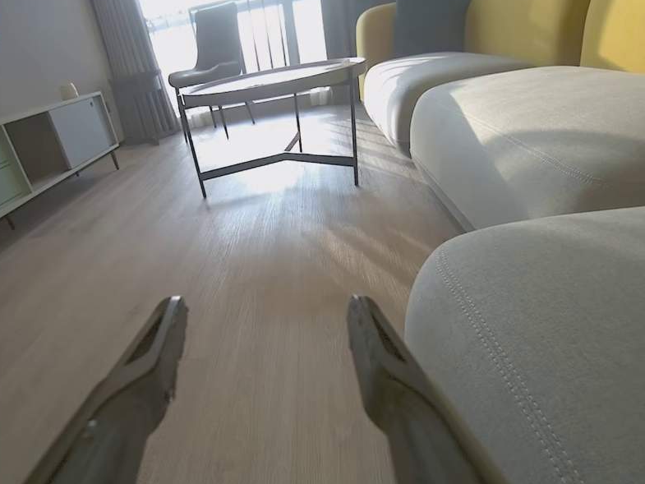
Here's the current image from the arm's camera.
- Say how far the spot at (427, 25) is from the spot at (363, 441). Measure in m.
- 2.71 m
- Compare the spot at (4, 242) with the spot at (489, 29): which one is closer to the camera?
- The spot at (4, 242)
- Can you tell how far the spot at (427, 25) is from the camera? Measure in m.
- 2.69 m
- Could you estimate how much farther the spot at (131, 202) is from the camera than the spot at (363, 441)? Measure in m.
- 1.27 m
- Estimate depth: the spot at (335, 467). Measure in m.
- 0.63 m
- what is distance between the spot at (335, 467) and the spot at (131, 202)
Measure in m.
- 1.73 m
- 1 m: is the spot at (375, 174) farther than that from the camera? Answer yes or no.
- Yes
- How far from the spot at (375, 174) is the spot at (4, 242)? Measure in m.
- 1.74 m
